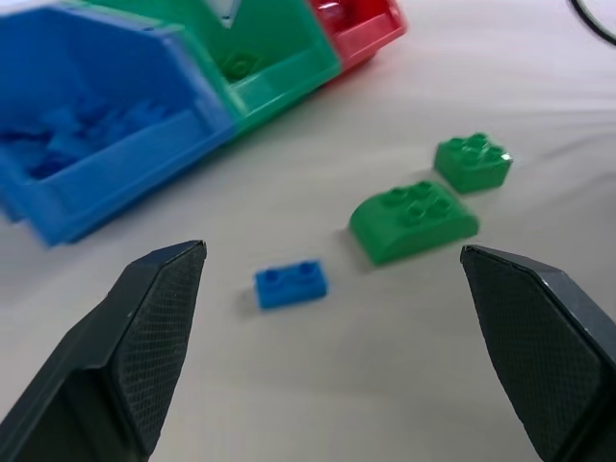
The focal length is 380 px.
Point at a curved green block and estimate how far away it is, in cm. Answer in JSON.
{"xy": [413, 219], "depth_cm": 18.2}
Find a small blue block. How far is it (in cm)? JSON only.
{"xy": [290, 283], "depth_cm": 17.1}
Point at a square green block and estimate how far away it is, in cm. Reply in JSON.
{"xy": [472, 160], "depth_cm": 22.1}
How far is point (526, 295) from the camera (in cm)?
7.5
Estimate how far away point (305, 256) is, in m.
0.192
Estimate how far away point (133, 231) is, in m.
0.208
